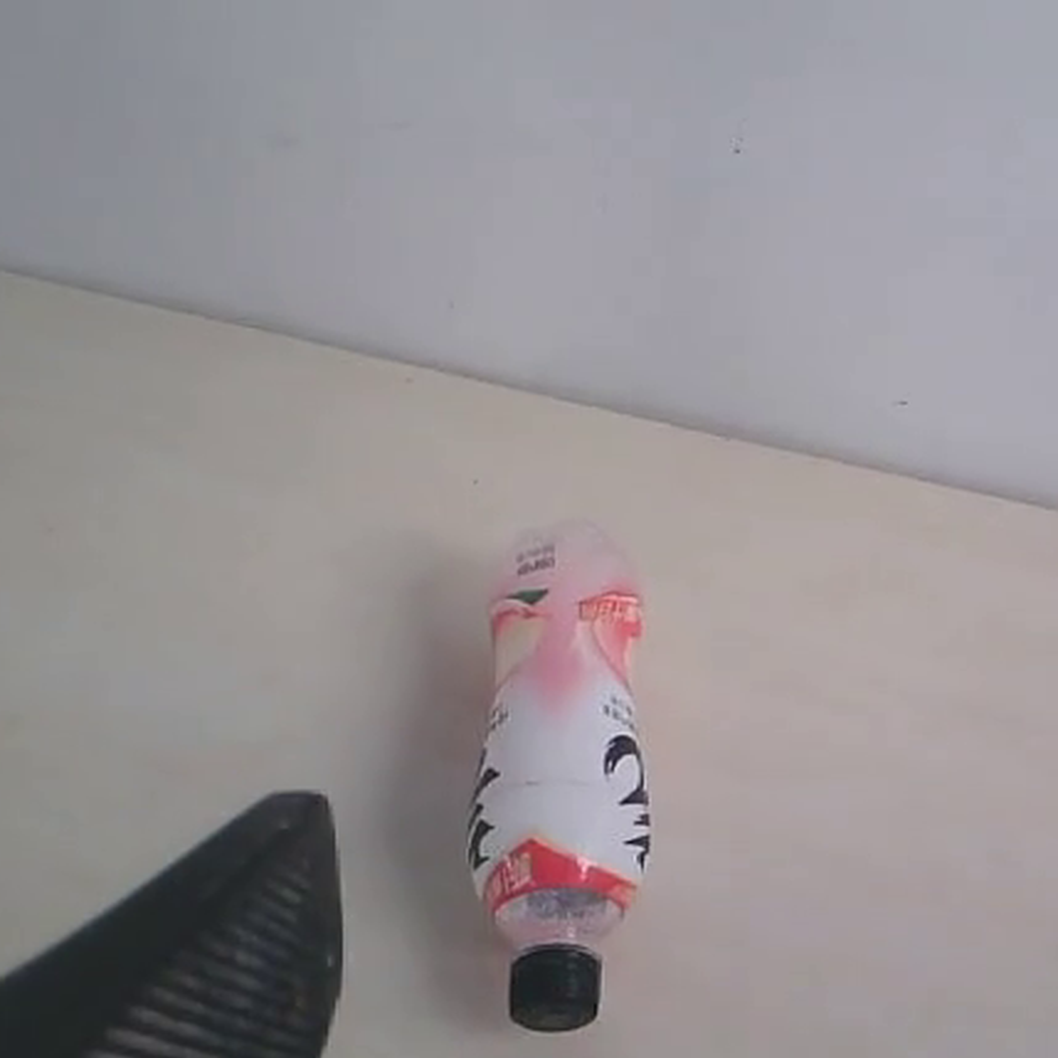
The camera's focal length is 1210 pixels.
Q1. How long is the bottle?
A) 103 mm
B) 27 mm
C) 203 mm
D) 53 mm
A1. C)

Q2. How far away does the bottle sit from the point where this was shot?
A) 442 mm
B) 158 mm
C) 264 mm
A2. A)

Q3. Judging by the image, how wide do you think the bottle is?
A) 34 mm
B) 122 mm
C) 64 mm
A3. C)

